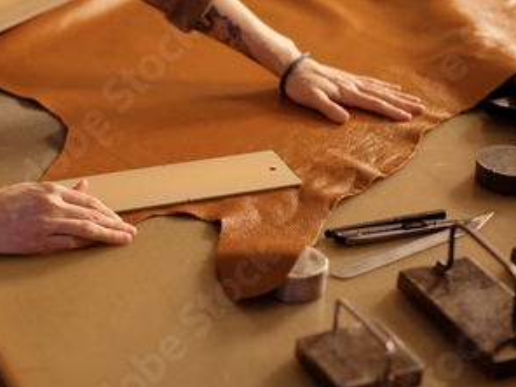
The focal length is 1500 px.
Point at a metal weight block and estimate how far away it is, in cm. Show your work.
Location: (358, 359)
Edge pixels: (297, 346), (420, 373)
Span in the image = sqrt((420 - 297)^2 + (373 - 346)^2) = 126 px
True span ≈ 12.5 cm
Depth = focal length * true span / span in the image = 1500 * 12.5 / 126 = 148.8 cm
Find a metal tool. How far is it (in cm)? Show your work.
Location: (405, 250)
Edge pixels: (333, 276), (492, 215)
Span in the image = sqrt((492 - 333)^2 + (276 - 215)^2) = 170 px
True span ≈ 18.7 cm
Depth = focal length * true span / span in the image = 1500 * 18.7 / 170 = 165.0 cm
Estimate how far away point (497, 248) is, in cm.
167.9
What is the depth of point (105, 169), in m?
1.853
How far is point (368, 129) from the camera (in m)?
1.926
